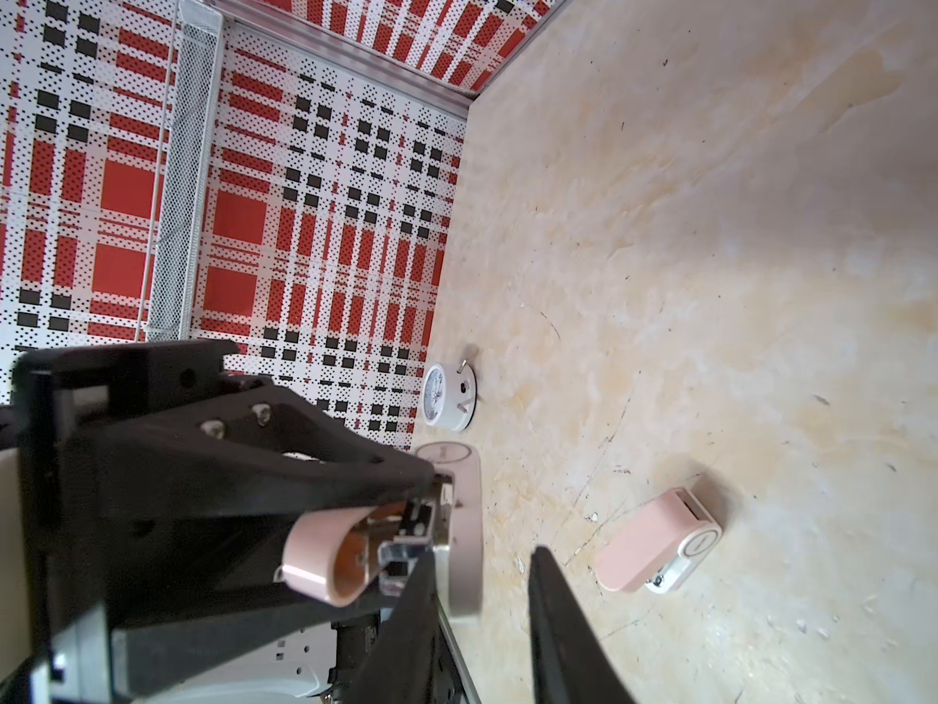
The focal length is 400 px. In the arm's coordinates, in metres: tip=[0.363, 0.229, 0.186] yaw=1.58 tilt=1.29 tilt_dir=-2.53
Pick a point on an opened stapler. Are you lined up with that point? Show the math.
Opened stapler: pixel (326, 556)
Spot straight below the gripper: (851, 562)
Gap right in the image ≈ -0.019 m
Gap up in the image ≈ 0.004 m
Image right, in the arm's axes = (cos(yaw), sin(yaw)) = (cos(1.58), sin(1.58)) = (-0.009, 1.000)
Image up, in the arm's axes = (-sin(yaw), cos(yaw)) = (-1.000, -0.009)
Move = gap right × image right + gap up × image up = -0.019 × (-0.009, 1.000) + 0.004 × (-1.000, -0.009) = (-0.004, -0.019) m
Target = tip + move = (0.363, 0.229) + (-0.004, -0.019) = (0.359, 0.210) m
Distance to move = √((-0.004)² + (-0.019)²) = 0.019 m
Lined up (within 0.02 m)? 0.019 < 0.02, so yes
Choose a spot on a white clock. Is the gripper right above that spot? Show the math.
White clock: pixel (449, 396)
Spot straight below the gripper: (851, 562)
Gap right in the image ≈ -0.353 m
Gap up in the image ≈ 0.175 m
Image right, in the arm's axes = (cos(yaw), sin(yaw)) = (cos(1.58), sin(1.58)) = (-0.009, 1.000)
Image up, in the arm's axes = (-sin(yaw), cos(yaw)) = (-1.000, -0.009)
Move = gap right × image right + gap up × image up = -0.353 × (-0.009, 1.000) + 0.175 × (-1.000, -0.009) = (-0.172, -0.355) m
Target = tip + move = (0.363, 0.229) + (-0.172, -0.355) = (0.191, -0.126) m
Distance to move = √((-0.172)² + (-0.355)²) = 0.394 m
Lined up (within 0.02 m)? 0.394 ≥ 0.02, so no
